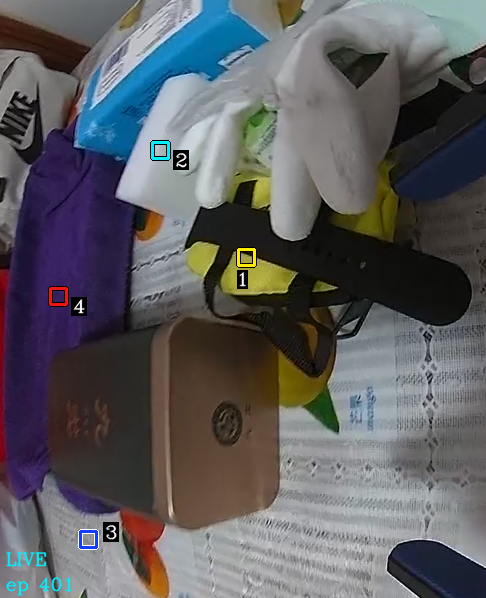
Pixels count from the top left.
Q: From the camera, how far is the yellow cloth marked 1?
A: Approximately 17.6 cm.
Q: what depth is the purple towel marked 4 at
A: Approximately 37.3 cm.
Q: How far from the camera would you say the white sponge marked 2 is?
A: Approximately 20.7 cm.
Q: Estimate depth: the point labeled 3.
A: Approximately 28.2 cm.
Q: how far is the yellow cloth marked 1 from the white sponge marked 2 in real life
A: Approximately 8.4 cm.
